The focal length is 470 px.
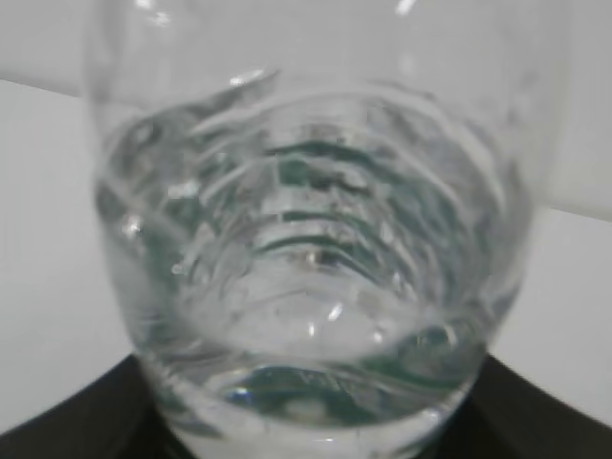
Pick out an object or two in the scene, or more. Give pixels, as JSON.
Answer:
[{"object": "bottle", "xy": [316, 240]}]

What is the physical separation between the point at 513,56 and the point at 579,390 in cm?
28.6

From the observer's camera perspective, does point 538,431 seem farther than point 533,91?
No

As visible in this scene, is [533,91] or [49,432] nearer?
[49,432]

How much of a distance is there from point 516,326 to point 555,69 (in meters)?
0.24

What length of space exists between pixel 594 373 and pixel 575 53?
0.891 feet

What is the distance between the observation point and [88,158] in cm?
53.7

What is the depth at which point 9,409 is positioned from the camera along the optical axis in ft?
1.02

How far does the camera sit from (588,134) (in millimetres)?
464

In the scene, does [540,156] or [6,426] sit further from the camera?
[540,156]

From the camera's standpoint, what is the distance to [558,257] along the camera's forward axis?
0.45 metres

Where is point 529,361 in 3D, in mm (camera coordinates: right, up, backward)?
(168, -113, -359)

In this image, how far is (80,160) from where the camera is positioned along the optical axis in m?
0.53

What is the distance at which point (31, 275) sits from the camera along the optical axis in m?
0.40

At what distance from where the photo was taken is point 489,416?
0.220 ft

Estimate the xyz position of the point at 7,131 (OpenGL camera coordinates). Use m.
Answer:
(-0.363, 0.098, -0.571)

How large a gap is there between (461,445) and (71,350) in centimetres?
34.7

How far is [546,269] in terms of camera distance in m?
0.43
